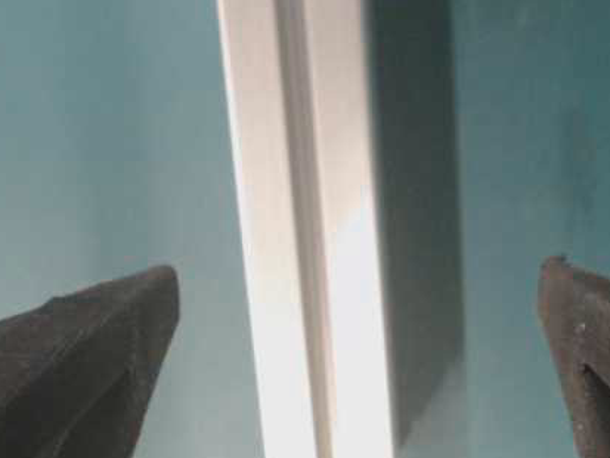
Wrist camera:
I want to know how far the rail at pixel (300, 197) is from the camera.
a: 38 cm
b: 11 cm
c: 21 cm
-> c
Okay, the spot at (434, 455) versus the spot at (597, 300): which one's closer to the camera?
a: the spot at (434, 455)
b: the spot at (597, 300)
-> b
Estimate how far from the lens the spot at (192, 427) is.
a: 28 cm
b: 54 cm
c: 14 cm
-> a
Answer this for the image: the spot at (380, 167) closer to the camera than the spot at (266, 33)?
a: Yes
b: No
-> b
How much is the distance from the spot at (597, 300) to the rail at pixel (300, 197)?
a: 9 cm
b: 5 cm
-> a
